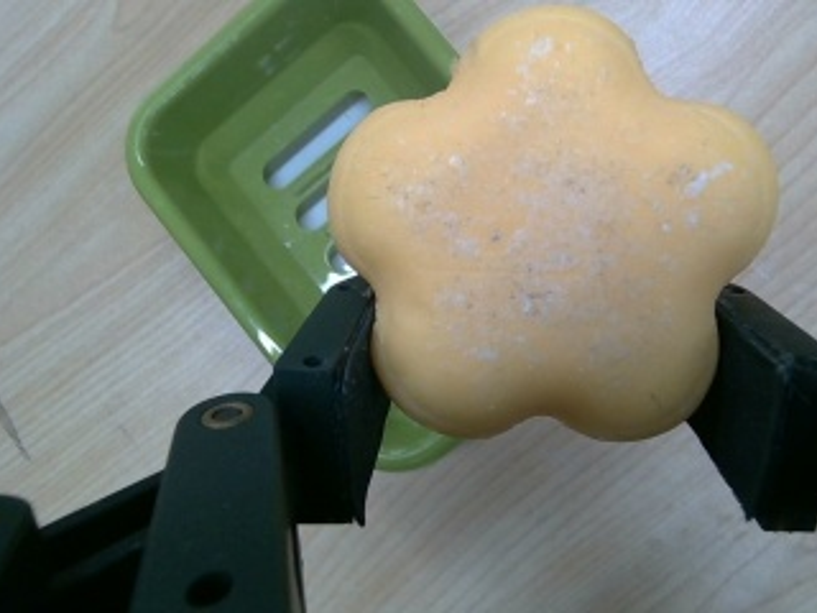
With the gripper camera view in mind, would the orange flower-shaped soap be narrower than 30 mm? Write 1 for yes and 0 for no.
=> 0
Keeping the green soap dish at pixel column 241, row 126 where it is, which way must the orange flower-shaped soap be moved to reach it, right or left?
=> left
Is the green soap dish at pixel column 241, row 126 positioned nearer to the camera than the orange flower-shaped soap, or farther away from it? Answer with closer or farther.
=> farther
